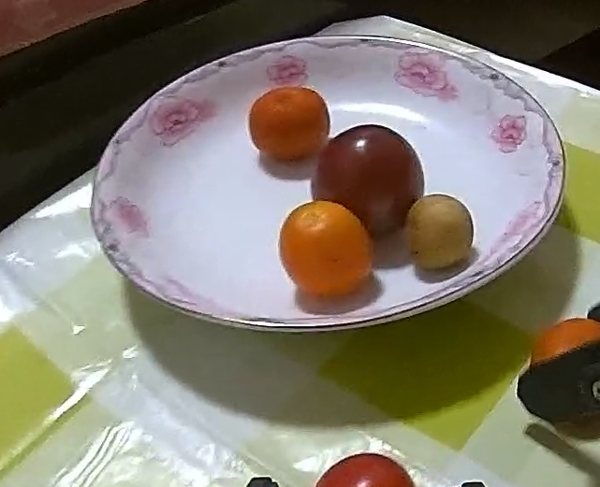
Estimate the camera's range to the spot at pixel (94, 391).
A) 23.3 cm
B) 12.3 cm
A) 23.3 cm
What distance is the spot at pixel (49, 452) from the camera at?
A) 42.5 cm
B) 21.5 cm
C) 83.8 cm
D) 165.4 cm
B) 21.5 cm
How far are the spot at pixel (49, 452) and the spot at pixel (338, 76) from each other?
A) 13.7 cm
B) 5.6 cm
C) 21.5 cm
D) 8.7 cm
C) 21.5 cm
